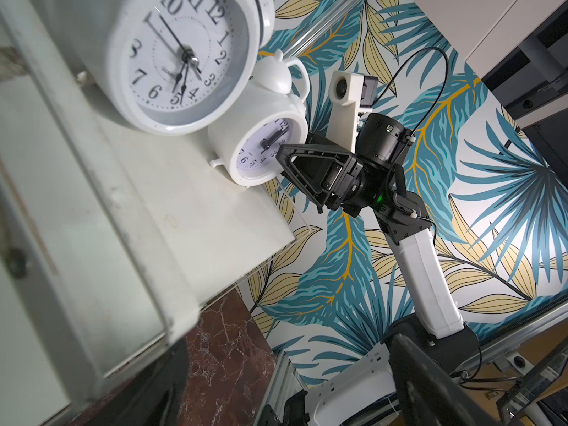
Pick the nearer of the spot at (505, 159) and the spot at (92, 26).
The spot at (92, 26)
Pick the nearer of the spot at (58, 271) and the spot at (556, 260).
The spot at (58, 271)
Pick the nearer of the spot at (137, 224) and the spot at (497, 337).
The spot at (137, 224)
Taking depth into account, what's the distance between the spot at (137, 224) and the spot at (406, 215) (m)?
0.356m
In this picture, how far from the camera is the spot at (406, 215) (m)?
0.344m
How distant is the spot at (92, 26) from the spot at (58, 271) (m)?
0.080m
